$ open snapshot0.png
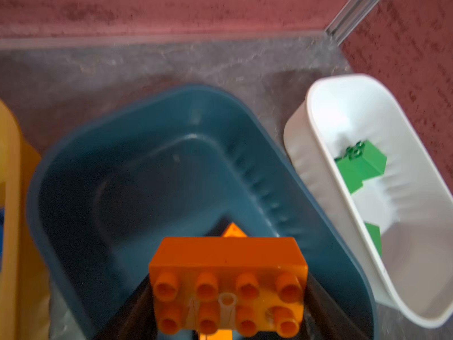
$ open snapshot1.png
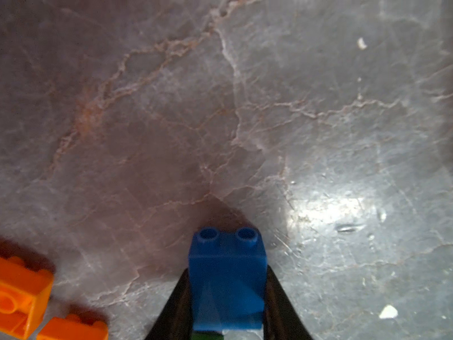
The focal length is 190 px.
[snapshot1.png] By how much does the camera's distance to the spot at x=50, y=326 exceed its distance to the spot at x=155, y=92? Approx. 2.6 cm
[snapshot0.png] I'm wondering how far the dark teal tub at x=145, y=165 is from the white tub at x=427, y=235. Approx. 35.9 cm
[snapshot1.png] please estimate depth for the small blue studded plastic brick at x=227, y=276 Approx. 7.9 cm
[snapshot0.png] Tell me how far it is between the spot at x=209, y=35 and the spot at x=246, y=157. Approx. 20.0 cm
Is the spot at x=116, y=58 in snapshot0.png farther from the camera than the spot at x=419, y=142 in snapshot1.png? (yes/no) Yes
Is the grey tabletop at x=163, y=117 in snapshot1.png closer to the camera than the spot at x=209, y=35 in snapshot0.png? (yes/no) Yes
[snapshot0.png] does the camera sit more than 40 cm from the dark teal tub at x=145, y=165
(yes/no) No
